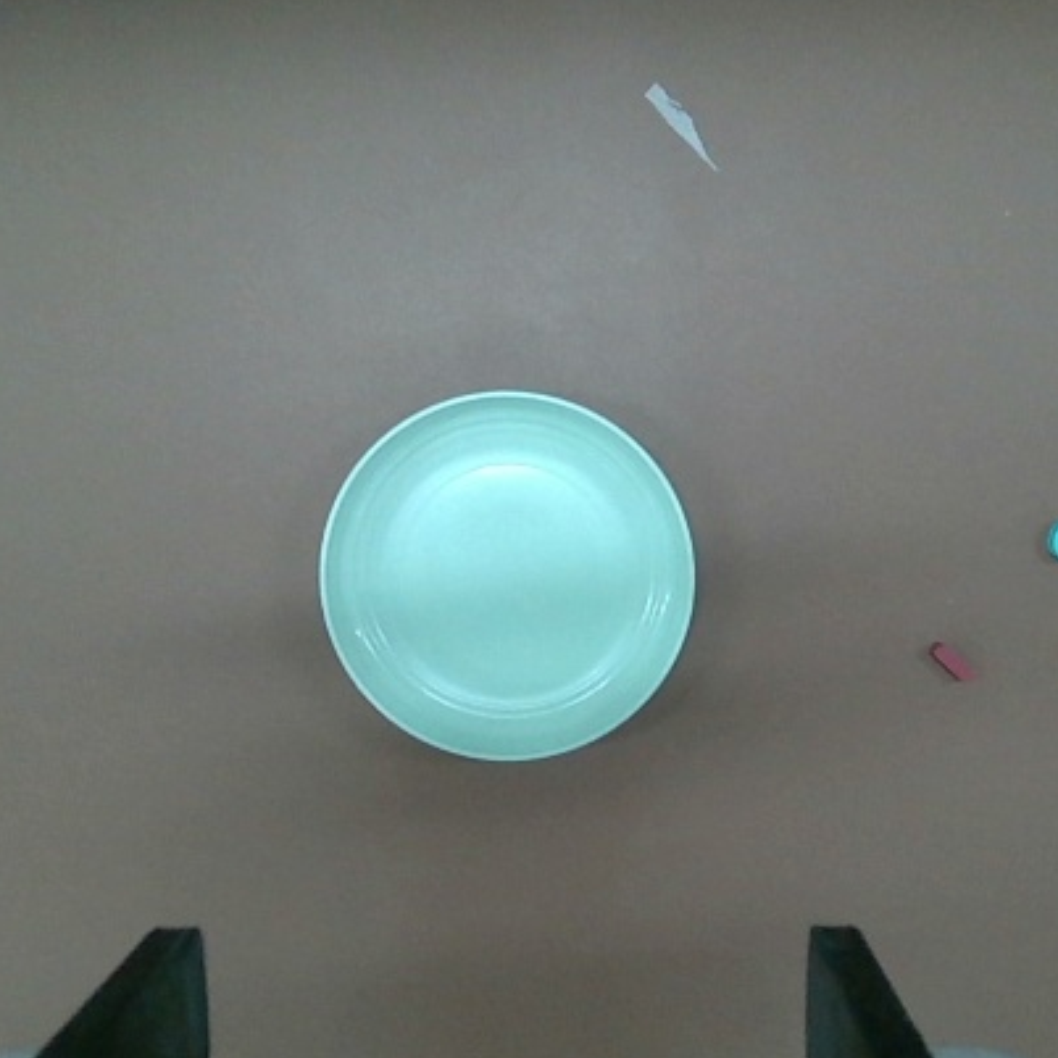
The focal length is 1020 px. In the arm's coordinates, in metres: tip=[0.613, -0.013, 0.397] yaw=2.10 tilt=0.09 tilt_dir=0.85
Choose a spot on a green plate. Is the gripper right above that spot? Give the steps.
Green plate: at (503, 554)
Going straight down, the gripper lands at: (534, 553)
Offset right in the image ≈ -0.016 m
Offset up in the image ≈ 0.000 m
Image right, in the arm's axes = (cos(yaw), sin(yaw)) = (cos(2.10), sin(2.10)) = (-0.505, 0.863)
Image up, in the arm's axes = (-sin(yaw), cos(yaw)) = (-0.863, -0.505)
Move = offset right · image right + offset up · image up = -0.016 · (-0.505, 0.863) + 0.000 · (-0.863, -0.505) = (0.008, -0.014) m
Target = tip + move = (0.613, -0.013) + (0.008, -0.014) = (0.621, -0.027) m
Length of the move = √(0.008² + (-0.014)²) = 0.016 m
Lined up (within 0.02 m)? 0.016 < 0.02, so yes
